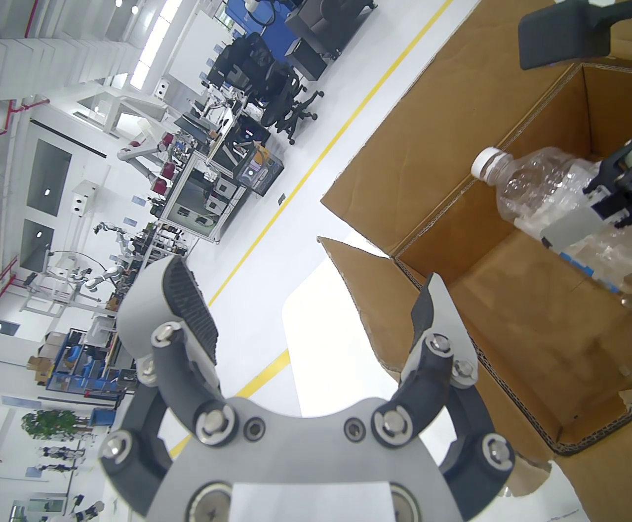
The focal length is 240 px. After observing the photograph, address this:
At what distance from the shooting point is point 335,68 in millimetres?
2781

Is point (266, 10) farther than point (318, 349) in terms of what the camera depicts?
Yes

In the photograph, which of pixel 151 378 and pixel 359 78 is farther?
pixel 359 78

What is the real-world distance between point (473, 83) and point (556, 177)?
13.1cm

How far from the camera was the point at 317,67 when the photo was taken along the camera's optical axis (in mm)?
2985

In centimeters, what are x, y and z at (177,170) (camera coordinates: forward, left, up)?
(366.0, 206.2, 147.0)

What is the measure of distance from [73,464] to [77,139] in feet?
25.155

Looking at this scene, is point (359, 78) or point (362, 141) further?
point (359, 78)

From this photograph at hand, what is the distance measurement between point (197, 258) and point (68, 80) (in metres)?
4.481

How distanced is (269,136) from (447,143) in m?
4.032

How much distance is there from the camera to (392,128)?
0.252 meters

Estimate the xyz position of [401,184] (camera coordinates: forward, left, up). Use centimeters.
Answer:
(27.9, -11.1, 9.5)

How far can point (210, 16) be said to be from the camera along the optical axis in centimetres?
456.0

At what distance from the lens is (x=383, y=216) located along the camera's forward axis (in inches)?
11.69

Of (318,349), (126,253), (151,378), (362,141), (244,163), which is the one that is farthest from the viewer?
(126,253)

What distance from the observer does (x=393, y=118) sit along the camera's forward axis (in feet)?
0.814

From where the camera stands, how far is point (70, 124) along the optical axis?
4757 millimetres

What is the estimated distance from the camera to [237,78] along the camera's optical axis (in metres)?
2.861

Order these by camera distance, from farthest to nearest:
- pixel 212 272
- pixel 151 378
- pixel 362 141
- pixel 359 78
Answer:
pixel 212 272, pixel 359 78, pixel 362 141, pixel 151 378

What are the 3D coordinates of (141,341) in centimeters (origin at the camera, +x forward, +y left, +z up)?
(8.8, 6.4, -3.0)

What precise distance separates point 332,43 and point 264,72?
92.4 centimetres

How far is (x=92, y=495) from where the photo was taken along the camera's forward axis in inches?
159.10

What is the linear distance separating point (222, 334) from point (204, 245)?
7.993 feet
